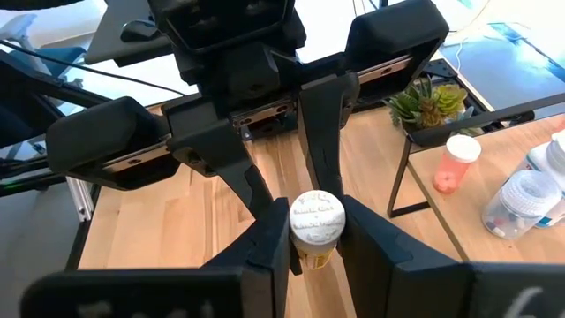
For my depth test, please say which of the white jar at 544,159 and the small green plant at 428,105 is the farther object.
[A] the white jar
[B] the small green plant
B

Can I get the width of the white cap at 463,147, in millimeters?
28 mm

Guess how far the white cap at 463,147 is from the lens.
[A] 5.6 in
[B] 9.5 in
B

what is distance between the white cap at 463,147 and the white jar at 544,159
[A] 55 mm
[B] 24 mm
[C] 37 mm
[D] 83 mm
A

